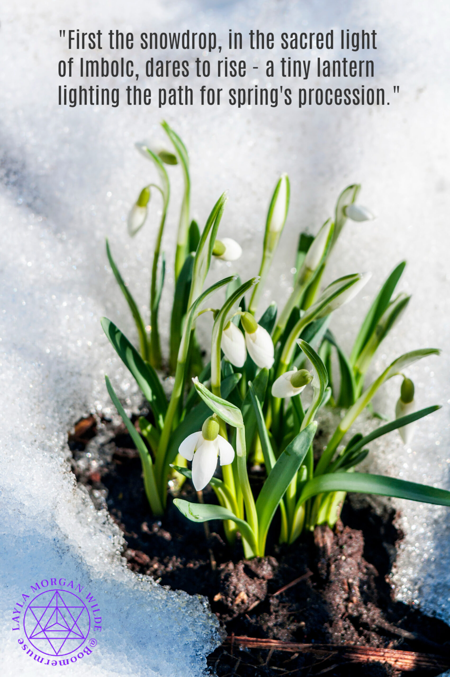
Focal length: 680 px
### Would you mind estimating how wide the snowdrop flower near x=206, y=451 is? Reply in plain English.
The width of the snowdrop flower near x=206, y=451 is 16 mm.

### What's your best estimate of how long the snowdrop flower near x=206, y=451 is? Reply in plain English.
The object referred to as the snowdrop flower near x=206, y=451 is roughly 23 mm long.

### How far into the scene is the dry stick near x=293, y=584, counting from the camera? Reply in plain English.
Along the camera's viewing axis, the dry stick near x=293, y=584 is 256 mm out.

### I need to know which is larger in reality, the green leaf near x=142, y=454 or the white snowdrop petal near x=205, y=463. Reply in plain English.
Size-wise, of the green leaf near x=142, y=454 and the white snowdrop petal near x=205, y=463, the bigger one is the green leaf.

